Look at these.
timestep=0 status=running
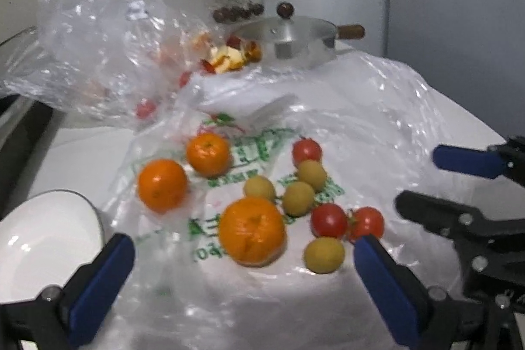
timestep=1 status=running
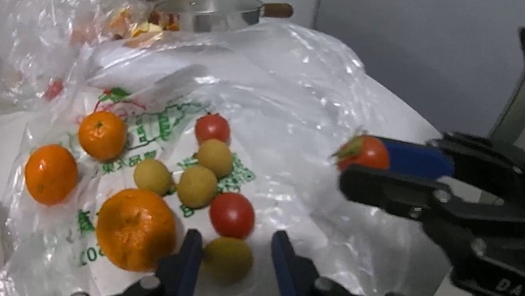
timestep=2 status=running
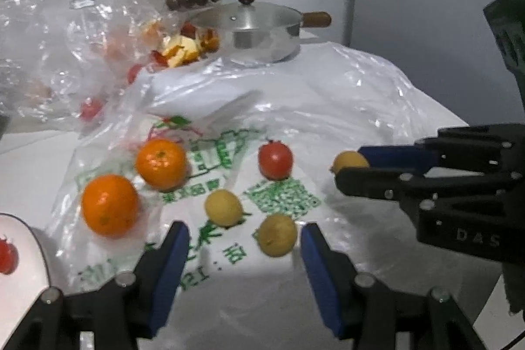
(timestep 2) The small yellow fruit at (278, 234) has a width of 1 inch.
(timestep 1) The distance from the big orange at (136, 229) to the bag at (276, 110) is 6 inches.
